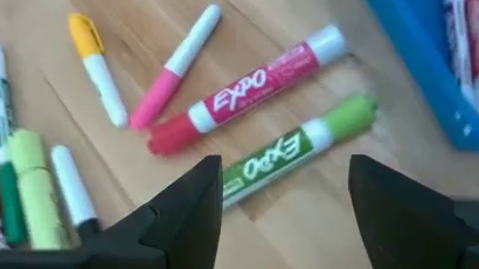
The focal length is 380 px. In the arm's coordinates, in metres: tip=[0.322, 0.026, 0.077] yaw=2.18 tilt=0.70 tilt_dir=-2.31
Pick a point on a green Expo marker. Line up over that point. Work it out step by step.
Green Expo marker: at (298, 147)
Spot straight below the gripper: (305, 196)
Offset right in the image ≈ -0.002 m
Offset up in the image ≈ 0.022 m
Image right, in the arm's axes = (cos(yaw), sin(yaw)) = (cos(2.18), sin(2.18)) = (-0.572, 0.820)
Image up, in the arm's axes = (-sin(yaw), cos(yaw)) = (-0.820, -0.572)
Move = offset right × image right + offset up × image up = -0.002 × (-0.572, 0.820) + 0.022 × (-0.820, -0.572) = (-0.017, -0.014) m
New position = tip + move = (0.322, 0.026) + (-0.017, -0.014) = (0.305, 0.012) m
Distance to move = √((-0.017)² + (-0.014)²) = 0.022 m
Lined up before moving (within 0.02 m)? 0.022 ≥ 0.02, so no
